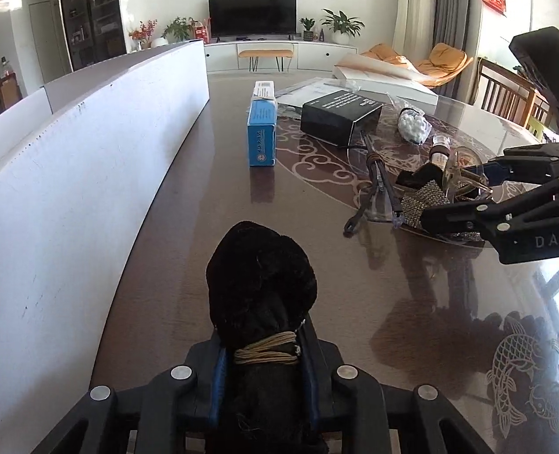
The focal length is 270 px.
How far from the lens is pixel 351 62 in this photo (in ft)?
1.592

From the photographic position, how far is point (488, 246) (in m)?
0.173

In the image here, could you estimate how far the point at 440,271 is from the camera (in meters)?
0.154

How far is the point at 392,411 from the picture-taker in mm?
61

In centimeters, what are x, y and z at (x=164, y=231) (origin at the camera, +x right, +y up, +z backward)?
(-7.8, -0.2, -17.2)

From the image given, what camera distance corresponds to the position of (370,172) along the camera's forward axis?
0.714 feet

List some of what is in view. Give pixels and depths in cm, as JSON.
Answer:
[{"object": "white board", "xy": [47, 194], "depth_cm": 7.7}, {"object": "dark table", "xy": [187, 220], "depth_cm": 18.0}, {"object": "black pouch", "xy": [263, 281], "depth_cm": 9.5}]

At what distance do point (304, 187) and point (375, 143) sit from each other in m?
0.126

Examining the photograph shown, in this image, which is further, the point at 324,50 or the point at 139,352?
the point at 324,50

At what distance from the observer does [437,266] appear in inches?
6.21

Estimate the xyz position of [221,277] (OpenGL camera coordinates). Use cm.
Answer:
(-2.1, -1.8, -9.5)

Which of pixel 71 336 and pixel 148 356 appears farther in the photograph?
pixel 148 356

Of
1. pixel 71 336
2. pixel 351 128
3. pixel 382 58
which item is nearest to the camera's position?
pixel 71 336

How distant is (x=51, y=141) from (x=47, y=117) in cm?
42.6

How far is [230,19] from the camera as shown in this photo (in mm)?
2153

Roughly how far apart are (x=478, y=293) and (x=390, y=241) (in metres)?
0.073

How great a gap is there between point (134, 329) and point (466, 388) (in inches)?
7.10

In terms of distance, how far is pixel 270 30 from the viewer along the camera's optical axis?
2268mm
